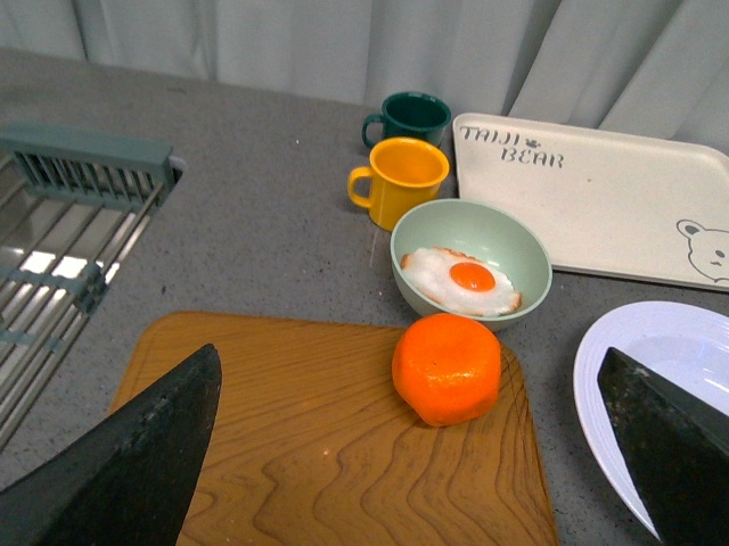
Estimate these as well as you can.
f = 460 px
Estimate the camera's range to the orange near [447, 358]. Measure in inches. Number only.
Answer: 11.4
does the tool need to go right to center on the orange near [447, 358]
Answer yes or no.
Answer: yes
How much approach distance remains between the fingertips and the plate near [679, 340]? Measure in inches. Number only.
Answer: 8.7
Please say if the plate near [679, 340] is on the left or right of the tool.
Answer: right
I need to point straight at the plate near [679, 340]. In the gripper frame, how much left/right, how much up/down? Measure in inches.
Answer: 10.0 to the right / 6.5 down
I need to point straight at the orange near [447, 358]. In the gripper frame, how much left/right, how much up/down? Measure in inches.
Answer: 1.7 to the right / 4.8 down
